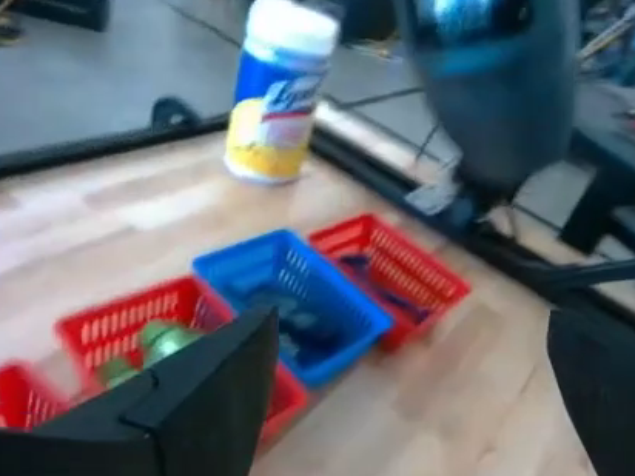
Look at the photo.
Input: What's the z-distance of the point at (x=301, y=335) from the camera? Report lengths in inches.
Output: 19.1 in
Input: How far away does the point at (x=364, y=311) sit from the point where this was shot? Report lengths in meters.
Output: 0.480 m
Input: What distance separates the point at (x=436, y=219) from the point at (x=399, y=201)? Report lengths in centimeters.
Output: 6.4 cm
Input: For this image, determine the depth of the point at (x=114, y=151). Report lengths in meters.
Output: 0.673 m
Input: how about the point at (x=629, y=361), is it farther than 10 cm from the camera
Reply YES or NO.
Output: NO
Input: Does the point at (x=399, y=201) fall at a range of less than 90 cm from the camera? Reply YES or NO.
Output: YES
